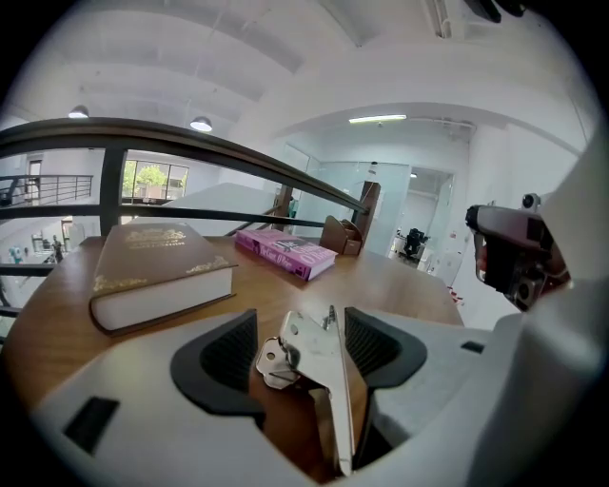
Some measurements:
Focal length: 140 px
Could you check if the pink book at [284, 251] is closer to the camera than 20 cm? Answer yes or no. No
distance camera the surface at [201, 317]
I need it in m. Around 0.125 m.
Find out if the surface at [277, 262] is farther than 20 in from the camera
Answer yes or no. No
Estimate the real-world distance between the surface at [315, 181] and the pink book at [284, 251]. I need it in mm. ~507 mm
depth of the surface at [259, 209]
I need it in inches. Close to 85.9 in.
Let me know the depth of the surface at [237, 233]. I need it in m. Roughly 0.376 m from the viewpoint.
